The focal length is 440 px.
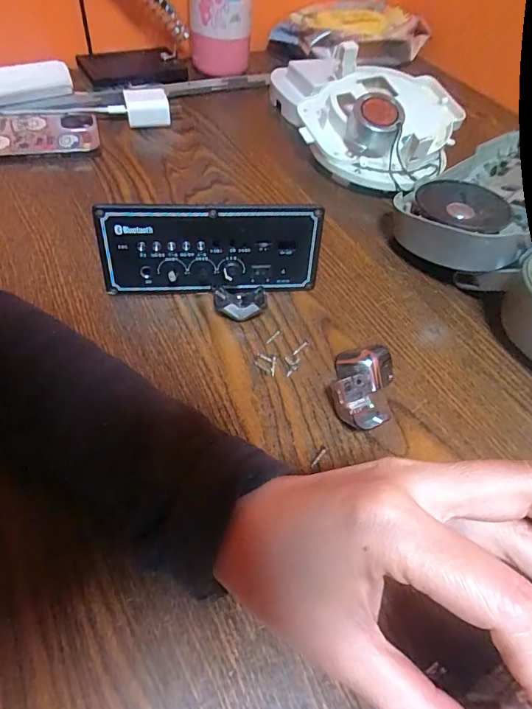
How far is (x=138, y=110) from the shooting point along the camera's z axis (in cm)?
43.7

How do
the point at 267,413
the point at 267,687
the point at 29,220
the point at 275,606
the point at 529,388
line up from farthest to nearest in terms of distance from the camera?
1. the point at 29,220
2. the point at 529,388
3. the point at 267,413
4. the point at 267,687
5. the point at 275,606

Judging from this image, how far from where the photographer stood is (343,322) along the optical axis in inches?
12.58

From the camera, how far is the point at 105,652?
19.4 centimetres

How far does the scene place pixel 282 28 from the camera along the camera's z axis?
516mm

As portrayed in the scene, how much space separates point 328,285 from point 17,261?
0.785ft

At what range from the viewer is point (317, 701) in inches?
7.51

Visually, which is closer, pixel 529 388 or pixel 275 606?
pixel 275 606

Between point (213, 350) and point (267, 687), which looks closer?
point (267, 687)

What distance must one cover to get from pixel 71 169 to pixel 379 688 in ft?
1.462

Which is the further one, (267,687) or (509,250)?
(509,250)

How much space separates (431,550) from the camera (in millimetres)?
117

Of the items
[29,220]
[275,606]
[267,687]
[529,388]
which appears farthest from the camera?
[29,220]

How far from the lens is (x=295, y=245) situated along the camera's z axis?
30.9 cm

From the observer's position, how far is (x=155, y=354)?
0.291 meters

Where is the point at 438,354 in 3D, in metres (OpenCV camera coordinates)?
(0.122, 0.000, 0.311)

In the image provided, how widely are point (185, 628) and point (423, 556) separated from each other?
13.7 centimetres

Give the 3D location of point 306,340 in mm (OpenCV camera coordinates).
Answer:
(28, -10, 306)

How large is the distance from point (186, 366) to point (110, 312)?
0.238 feet

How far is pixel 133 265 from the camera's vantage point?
0.305 m

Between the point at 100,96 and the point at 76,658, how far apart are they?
481 mm

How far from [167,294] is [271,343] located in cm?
8.6

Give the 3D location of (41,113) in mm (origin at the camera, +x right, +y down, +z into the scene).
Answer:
(-225, -242, 441)
